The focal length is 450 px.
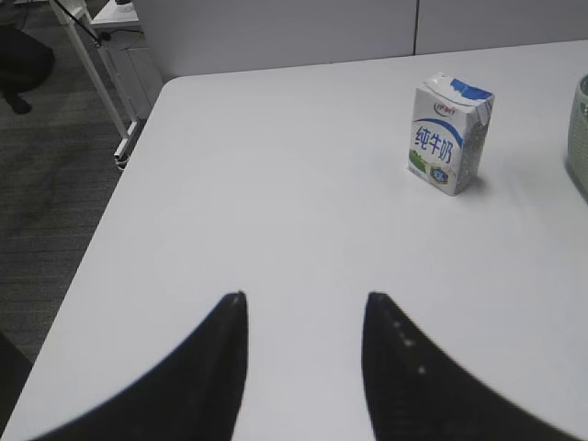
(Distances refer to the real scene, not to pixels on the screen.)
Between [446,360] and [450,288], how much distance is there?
0.370m

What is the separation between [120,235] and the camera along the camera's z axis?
522mm

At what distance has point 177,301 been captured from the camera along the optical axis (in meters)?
0.449

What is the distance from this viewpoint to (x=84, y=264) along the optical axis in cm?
49.7

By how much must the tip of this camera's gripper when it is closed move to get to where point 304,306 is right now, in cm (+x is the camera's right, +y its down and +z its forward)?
(0.8, 6.5, 31.1)

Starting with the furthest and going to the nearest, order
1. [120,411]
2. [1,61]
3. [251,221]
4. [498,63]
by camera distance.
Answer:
[1,61] > [498,63] > [251,221] > [120,411]

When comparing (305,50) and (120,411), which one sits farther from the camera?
(305,50)

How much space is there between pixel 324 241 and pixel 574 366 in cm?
24.4

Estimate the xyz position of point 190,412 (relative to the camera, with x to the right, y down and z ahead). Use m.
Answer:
(-0.016, 0.032, 0.070)

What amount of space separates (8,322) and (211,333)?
1567 millimetres

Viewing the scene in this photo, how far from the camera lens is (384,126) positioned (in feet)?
2.022

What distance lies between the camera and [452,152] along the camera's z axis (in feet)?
1.575

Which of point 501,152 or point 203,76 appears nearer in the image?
point 501,152

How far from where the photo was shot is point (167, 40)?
29.66 inches

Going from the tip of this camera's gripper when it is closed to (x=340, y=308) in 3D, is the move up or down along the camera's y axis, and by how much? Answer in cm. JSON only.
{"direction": "down", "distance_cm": 6.5}

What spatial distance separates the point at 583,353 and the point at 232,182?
399mm

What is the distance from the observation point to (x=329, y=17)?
72.2 cm

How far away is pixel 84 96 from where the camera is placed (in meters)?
2.216

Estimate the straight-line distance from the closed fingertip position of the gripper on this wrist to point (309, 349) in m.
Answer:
0.297

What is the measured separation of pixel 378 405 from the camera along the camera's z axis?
3.98 inches

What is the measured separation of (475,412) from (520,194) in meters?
0.493

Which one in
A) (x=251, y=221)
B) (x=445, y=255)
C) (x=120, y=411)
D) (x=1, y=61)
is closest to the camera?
(x=120, y=411)

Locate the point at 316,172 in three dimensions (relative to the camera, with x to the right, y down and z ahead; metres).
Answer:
(0.028, -0.042, 0.565)

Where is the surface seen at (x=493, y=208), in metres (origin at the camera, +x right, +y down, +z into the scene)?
(0.217, 0.003, 0.495)

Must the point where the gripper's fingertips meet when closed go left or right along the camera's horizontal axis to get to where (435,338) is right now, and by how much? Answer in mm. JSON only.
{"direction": "right", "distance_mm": 121}

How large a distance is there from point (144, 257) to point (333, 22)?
1.562 ft

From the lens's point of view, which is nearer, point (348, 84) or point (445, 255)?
point (445, 255)
